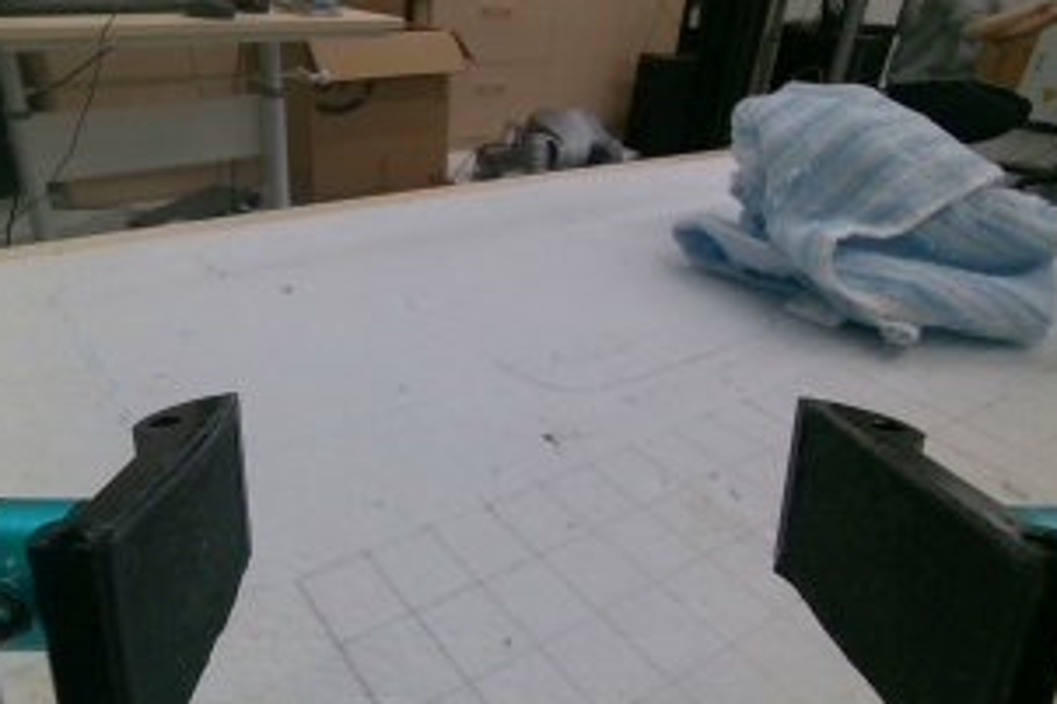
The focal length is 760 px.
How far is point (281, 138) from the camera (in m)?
1.929
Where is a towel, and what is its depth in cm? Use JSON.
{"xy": [887, 211], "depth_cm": 32.6}
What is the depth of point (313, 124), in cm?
227.2
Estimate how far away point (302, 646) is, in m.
0.175
